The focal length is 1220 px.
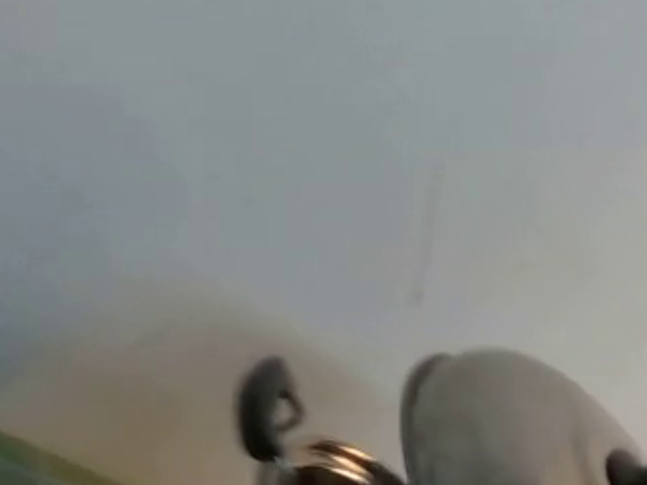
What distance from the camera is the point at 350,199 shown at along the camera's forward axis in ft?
1.814

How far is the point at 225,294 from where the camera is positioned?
57.6cm

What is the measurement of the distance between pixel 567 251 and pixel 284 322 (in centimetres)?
14.2

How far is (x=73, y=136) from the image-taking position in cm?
51.5

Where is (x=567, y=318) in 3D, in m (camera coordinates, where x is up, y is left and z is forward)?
(-0.039, -0.124, 0.617)

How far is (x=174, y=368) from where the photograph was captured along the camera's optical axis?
1.967 ft

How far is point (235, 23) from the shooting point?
1.616ft

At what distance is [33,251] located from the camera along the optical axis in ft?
1.796

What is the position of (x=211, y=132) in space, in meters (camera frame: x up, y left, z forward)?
(0.047, 0.048, 0.522)

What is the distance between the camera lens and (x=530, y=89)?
53.0cm

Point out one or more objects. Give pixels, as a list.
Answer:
- lid (506, 473)

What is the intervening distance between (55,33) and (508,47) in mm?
186

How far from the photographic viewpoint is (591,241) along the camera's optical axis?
0.588 m

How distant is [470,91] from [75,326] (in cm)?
21.1

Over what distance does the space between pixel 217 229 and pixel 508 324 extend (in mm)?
160
